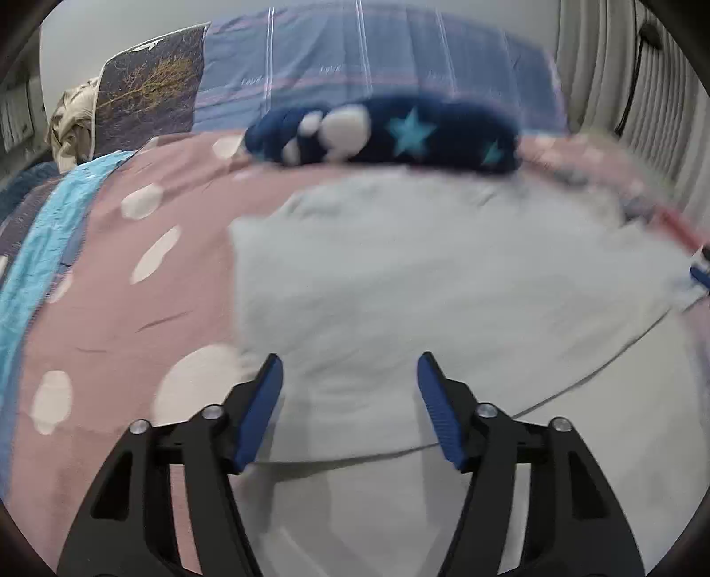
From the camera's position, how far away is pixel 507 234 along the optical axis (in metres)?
0.191

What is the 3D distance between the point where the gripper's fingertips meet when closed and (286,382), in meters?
0.034

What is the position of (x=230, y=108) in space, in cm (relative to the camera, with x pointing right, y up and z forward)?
(-34.6, 51.9, 60.4)

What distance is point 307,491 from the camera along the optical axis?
3.22 inches

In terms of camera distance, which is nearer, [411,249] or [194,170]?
[411,249]

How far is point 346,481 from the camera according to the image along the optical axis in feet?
0.277

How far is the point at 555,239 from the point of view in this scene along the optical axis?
19.2 centimetres

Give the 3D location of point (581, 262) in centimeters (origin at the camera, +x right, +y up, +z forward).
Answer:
(20.0, 2.3, 17.4)

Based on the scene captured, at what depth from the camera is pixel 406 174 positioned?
259 mm

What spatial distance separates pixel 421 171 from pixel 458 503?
0.934ft

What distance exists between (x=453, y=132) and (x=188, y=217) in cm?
28.2

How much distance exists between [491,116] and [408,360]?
0.851 feet

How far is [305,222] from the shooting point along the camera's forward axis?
0.204 meters

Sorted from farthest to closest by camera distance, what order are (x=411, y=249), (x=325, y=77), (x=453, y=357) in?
(x=325, y=77) > (x=411, y=249) > (x=453, y=357)

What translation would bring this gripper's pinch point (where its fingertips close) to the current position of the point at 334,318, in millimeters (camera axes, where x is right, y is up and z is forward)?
(-8, 20, 5)

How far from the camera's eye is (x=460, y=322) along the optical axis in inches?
5.33

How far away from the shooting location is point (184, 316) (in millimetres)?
149

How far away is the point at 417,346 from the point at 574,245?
0.199 m

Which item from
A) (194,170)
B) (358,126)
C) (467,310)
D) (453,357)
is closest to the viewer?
(453,357)

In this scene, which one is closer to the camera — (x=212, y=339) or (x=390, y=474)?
(x=390, y=474)

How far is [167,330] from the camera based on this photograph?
14.2cm

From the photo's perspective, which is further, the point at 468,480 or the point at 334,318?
the point at 334,318

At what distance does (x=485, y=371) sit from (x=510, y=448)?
6.6cm

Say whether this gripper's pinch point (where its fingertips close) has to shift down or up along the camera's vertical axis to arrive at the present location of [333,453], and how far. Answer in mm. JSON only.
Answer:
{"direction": "down", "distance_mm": 29}

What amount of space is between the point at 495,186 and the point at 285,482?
0.297m

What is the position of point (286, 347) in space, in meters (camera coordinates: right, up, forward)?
(-0.030, -0.027, 0.124)

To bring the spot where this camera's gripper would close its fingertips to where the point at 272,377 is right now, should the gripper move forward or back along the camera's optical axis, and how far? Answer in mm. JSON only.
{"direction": "back", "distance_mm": 34}
